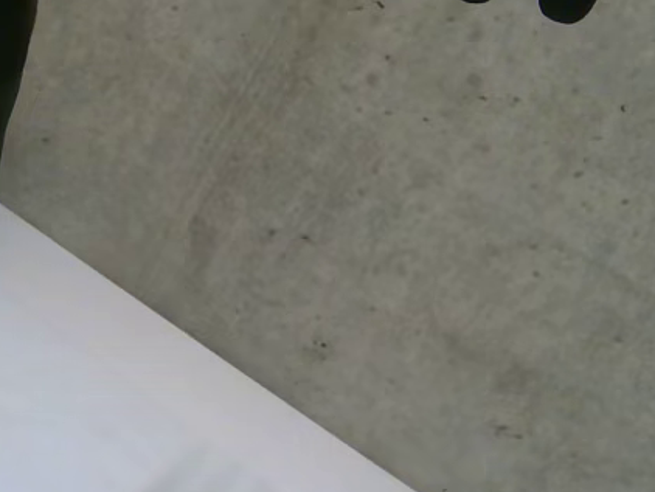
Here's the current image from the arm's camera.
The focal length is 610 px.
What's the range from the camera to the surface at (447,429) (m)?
~0.665 m
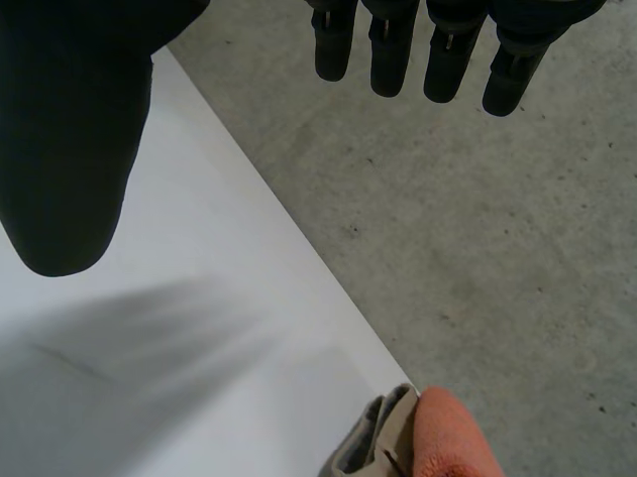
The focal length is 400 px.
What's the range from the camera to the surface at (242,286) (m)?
~0.391 m
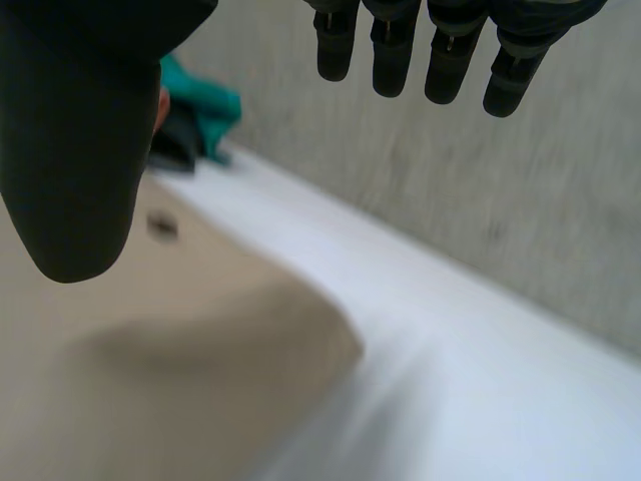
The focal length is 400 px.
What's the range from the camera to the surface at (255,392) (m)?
~0.228 m
